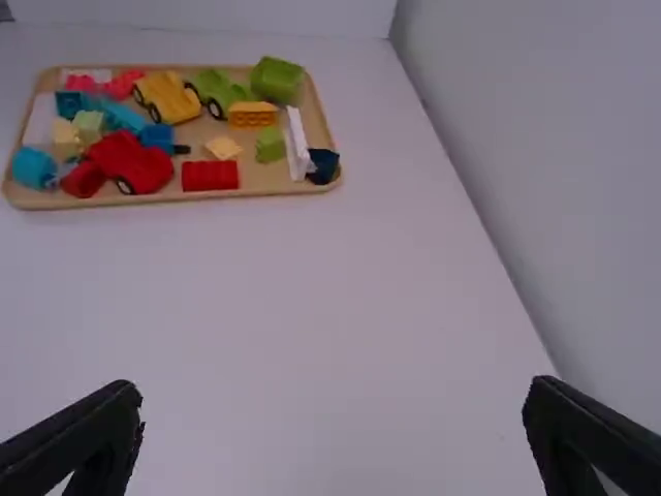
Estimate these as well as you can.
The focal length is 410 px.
For horizontal alignment with the stationary gripper, must the wooden tray located at <262, 180> be moved to the left?
(A) No
(B) Yes
Answer:
(A)
The wooden tray located at <262, 180> is the target. Which way does the red vehicle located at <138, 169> have to move in the image to reach it, right or left?
(A) left
(B) right
Answer:
(B)
Quick check: if the gripper pushes 87 cm straight ahead, do the fingertips go beyond the red vehicle?
(A) Yes
(B) No
Answer:
(A)
